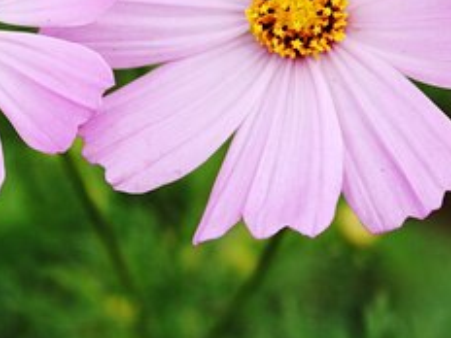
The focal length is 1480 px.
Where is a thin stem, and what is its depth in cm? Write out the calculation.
Location: (104, 230)
Edge pixels: (65, 154), (142, 315)
Span in the image = sqrt((142 - 65)^2 + (315 - 154)^2) = 178 px
True span: about 2.8 cm
Depth = focal length * true span / span in the image = 1480 * 2.8 / 178 = 23.3 cm
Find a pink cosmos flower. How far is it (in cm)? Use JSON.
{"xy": [302, 4], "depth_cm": 21.7}
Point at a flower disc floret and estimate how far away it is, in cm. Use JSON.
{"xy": [298, 6], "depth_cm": 21.7}
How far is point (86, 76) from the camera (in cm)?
20.1
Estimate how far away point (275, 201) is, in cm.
20.7
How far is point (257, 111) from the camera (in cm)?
21.9
